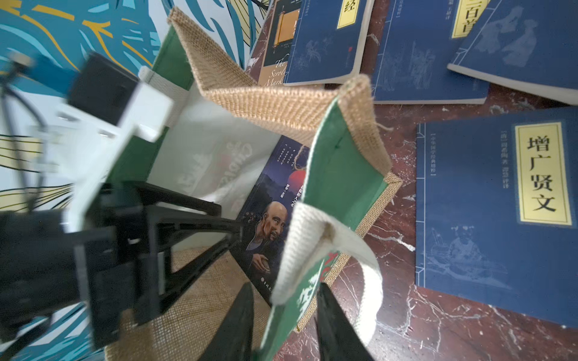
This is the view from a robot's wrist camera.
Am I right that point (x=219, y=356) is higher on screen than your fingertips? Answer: No.
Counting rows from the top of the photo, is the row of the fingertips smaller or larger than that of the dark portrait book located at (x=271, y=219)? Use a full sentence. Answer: The row number is larger for the fingertips.
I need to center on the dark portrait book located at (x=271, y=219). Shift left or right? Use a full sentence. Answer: Relative to my fingers, the dark portrait book located at (x=271, y=219) is on my left.
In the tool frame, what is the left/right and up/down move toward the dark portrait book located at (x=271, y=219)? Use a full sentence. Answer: Aligning the claw with the dark portrait book located at (x=271, y=219) in gripper coordinates takes 2.0cm left and 10.4cm down.
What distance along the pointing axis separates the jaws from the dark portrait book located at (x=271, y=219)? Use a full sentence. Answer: The forward offset of the dark portrait book located at (x=271, y=219) from the gripper's fingertips along the gripper's axis is 19.0cm.
